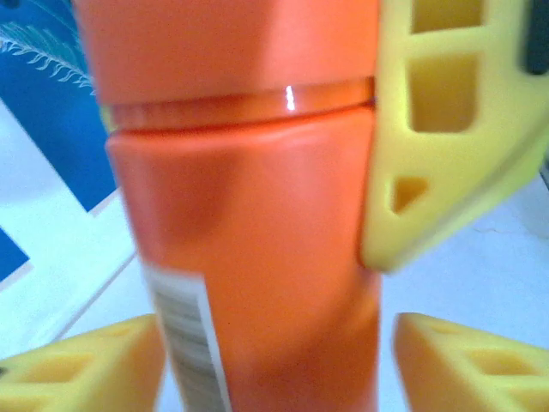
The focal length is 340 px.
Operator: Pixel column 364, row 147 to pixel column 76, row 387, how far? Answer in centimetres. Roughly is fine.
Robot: Straight line: 7 centimetres.
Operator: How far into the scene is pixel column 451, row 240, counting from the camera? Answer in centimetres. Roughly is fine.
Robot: 43 centimetres or so.
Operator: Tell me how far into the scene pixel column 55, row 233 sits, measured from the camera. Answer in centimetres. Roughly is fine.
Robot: I'd estimate 58 centimetres.
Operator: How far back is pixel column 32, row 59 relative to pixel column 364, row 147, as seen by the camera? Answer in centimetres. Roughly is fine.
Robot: About 52 centimetres further away.
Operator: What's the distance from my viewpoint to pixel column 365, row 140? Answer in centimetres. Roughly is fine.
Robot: That's 6 centimetres.
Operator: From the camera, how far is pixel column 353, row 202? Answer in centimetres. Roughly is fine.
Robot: 7 centimetres or so.
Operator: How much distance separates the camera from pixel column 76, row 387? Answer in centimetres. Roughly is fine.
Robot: Pixel column 76, row 387 sits about 6 centimetres away.
